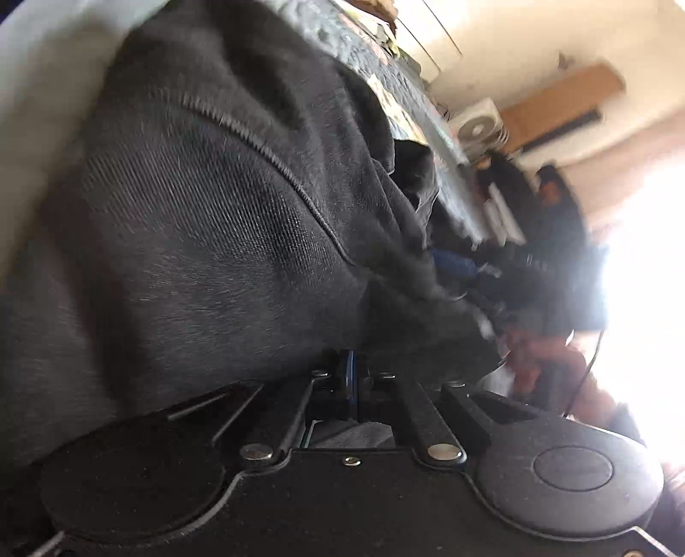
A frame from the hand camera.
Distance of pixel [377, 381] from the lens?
around 0.108 m
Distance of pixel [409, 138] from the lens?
around 0.495 m
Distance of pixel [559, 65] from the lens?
around 1.414 m
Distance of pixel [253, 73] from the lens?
around 0.100 m
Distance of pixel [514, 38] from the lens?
around 1.250 m
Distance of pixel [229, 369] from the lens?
around 0.098 m
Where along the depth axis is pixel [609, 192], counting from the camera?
around 1.197 m
